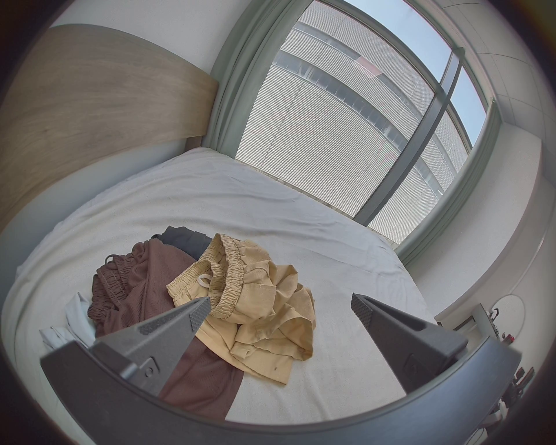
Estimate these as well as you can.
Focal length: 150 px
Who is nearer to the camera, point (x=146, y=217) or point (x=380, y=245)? Point (x=146, y=217), by the look of it.
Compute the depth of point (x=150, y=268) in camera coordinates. It's about 7.8 inches away.
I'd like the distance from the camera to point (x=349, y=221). Somewhere near 49.3 inches.
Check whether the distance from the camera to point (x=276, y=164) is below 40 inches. no
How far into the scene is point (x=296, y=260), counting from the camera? I'd estimate 20.2 inches.
